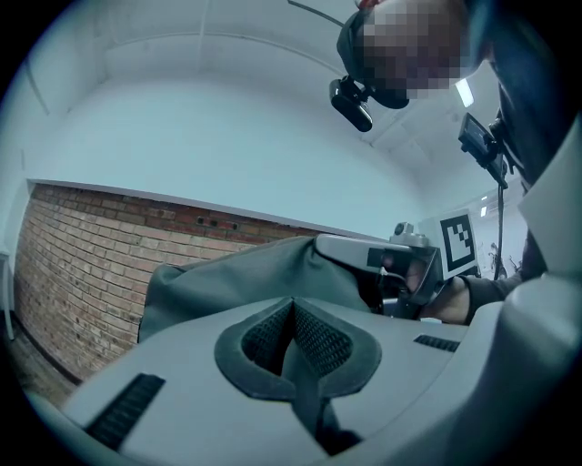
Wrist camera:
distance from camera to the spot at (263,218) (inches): 30.2
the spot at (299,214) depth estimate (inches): 31.0
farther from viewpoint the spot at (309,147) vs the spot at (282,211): spot at (309,147)
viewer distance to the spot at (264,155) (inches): 32.1
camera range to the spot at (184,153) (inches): 24.1
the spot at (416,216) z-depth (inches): 62.5
